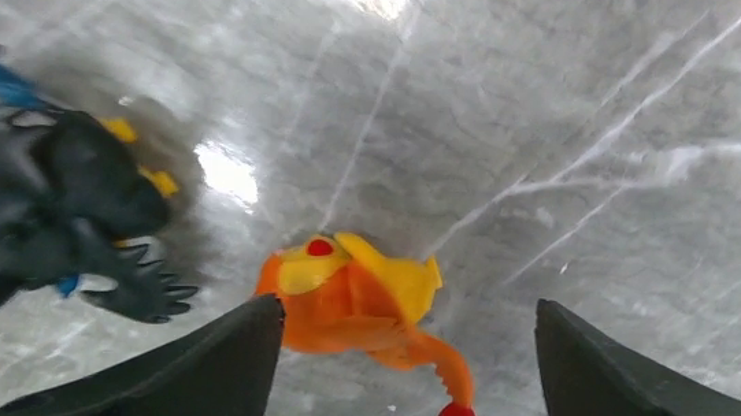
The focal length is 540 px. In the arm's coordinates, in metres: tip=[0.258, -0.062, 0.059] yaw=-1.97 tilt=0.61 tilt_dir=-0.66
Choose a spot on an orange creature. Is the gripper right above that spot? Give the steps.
Orange creature: pixel (355, 304)
Where the gripper would land: (403, 294)
Offset right in the picture: about -0.014 m
Offset up in the picture: about -0.003 m
Picture right, in the arm's axes = (cos(yaw), sin(yaw)) = (cos(-1.97), sin(-1.97)) = (-0.389, -0.921)
Picture up, in the arm's axes = (-sin(yaw), cos(yaw)) = (0.921, -0.389)
Move = offset right * picture right + offset up * picture up = -0.014 * (-0.389, -0.921) + (-0.003) * (0.921, -0.389) = (0.003, 0.014) m
New position = tip + move = (0.258, -0.062) + (0.003, 0.014) = (0.261, -0.048) m
Length of the move = sqrt(0.003^2 + 0.014^2) = 0.014 m
Lined up (within 0.02 m)? 0.014 < 0.02, so yes
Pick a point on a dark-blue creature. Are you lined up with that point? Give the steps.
Dark-blue creature: pixel (69, 208)
Where the gripper would land: (403, 294)
Offset right in the picture: about -0.092 m
Offset up in the picture: about 0.027 m
Picture right, in the arm's axes = (cos(yaw), sin(yaw)) = (cos(-1.97), sin(-1.97)) = (-0.389, -0.921)
Picture up, in the arm's axes = (-sin(yaw), cos(yaw)) = (0.921, -0.389)
Move = offset right * picture right + offset up * picture up = -0.092 * (-0.389, -0.921) + 0.027 * (0.921, -0.389) = (0.061, 0.074) m
New position = tip + move = (0.258, -0.062) + (0.061, 0.074) = (0.319, 0.012) m
Length of the move = sqrt(0.061^2 + 0.074^2) = 0.096 m
Lined up (within 0.02 m)? 0.096 >= 0.02, so no
